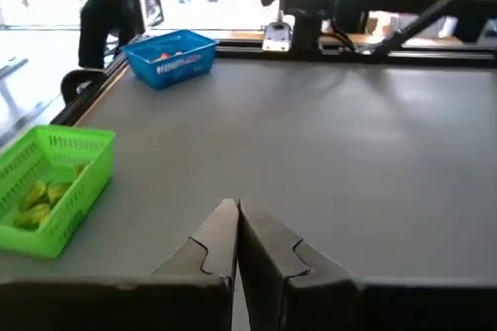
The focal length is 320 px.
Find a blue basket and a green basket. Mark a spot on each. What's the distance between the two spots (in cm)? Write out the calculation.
Blue basket: pixel (160, 72), depth ≈ 55.5 cm
Green basket: pixel (52, 148), depth ≈ 40.5 cm
Gap in the image plane ≈ 17.6 cm
Depth gap = 55.5 − 40.5 = 15.0 cm
Distance = √(gap in the image plane² + depth gap²) = √(17.6² + 15.0²) = 23.1 cm
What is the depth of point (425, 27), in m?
0.57
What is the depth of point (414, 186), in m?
0.36
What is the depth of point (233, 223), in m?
0.08
